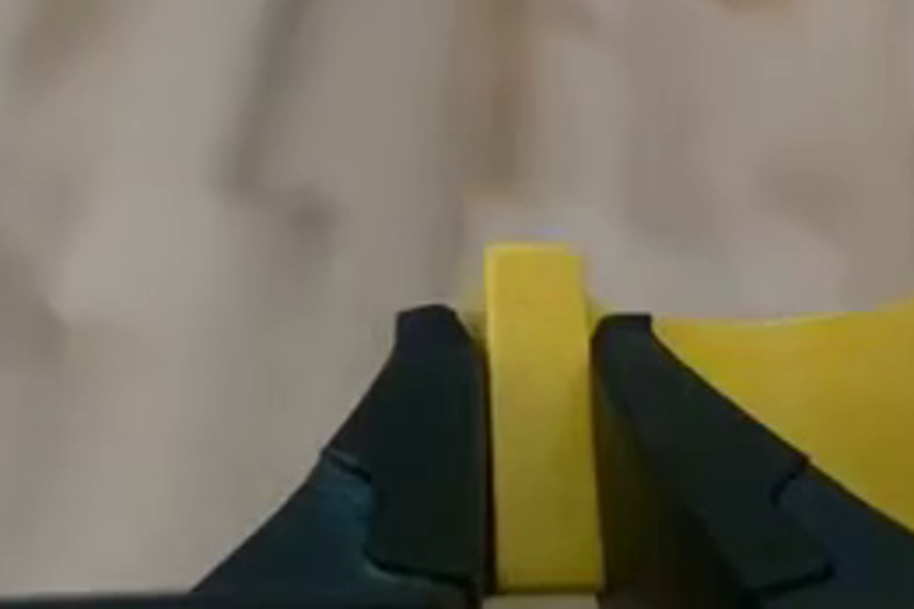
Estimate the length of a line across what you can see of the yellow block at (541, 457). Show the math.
Physical size ≈ 3.0 cm
Endpoints: (535, 245), (545, 588)
Size in the image = √((545 − 535)² + (588 − 245)²) = 343 px
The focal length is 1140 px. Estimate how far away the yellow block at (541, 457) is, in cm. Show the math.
Depth = focal length × physical size / size in the image = 1140 × 3.0 / 343 = 10.0 cm
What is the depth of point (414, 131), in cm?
37.6
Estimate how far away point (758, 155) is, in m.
0.346
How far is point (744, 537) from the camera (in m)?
0.066
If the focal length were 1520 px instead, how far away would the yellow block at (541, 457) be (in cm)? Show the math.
Depth = focal length × physical size / size in the image = 1520 × 3.0 / 343 = 13.3 cm
